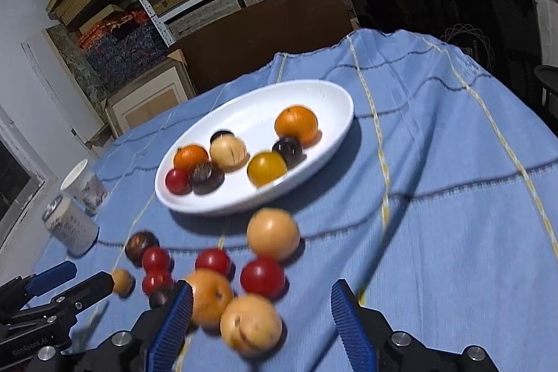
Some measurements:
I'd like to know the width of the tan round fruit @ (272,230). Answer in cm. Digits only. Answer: 4.0
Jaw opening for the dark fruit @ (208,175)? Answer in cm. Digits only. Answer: 4.1
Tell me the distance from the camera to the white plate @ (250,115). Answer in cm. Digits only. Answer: 40.1
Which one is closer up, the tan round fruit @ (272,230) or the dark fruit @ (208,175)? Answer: tan round fruit
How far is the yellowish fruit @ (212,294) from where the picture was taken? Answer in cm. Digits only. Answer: 18.4
